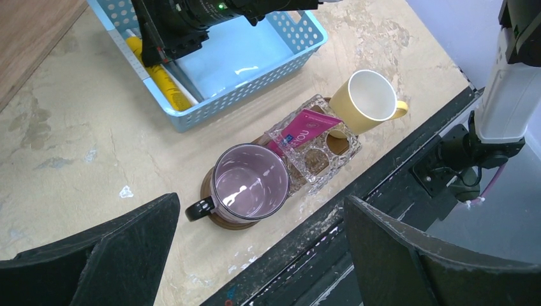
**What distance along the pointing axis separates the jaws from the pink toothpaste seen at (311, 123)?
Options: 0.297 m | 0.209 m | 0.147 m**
0.147 m

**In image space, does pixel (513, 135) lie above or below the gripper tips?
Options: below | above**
above

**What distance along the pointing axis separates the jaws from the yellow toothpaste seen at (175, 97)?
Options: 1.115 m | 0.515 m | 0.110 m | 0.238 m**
0.238 m

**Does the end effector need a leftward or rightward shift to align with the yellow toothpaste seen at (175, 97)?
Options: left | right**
left

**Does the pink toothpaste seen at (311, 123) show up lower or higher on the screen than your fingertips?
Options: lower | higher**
higher

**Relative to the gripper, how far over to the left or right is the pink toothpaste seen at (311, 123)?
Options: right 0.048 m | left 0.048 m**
right 0.048 m

